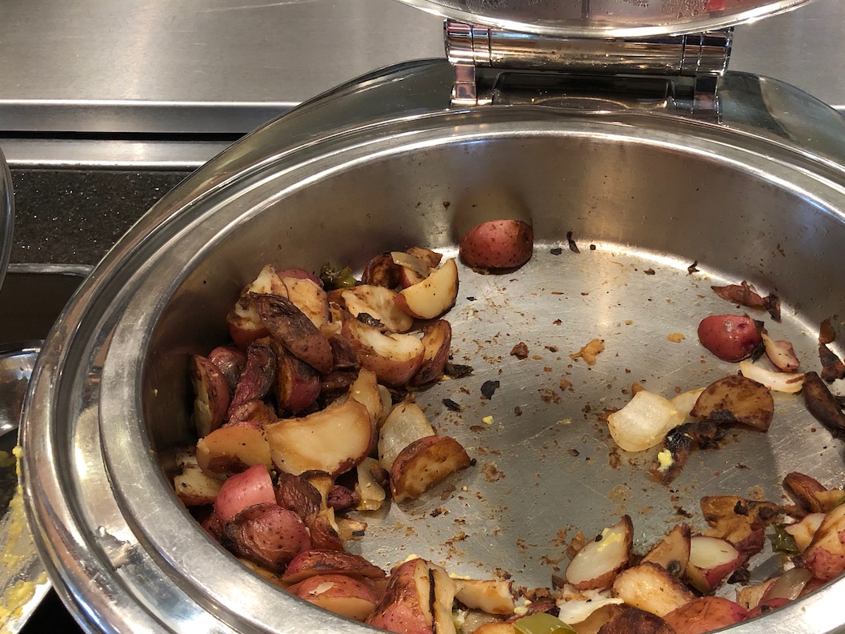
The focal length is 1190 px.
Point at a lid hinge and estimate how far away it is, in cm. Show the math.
Location: (586, 70)
Endpoints: (449, 60), (722, 72)
Size in pixels = √((722 - 449)² + (72 - 60)²) = 273 px
True size ≈ 14.5 cm
Depth = focal length · true size / size in pixels = 1190 · 14.5 / 273 = 63.2 cm
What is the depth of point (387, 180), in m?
0.625
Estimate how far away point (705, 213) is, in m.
0.641
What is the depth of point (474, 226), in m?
0.667
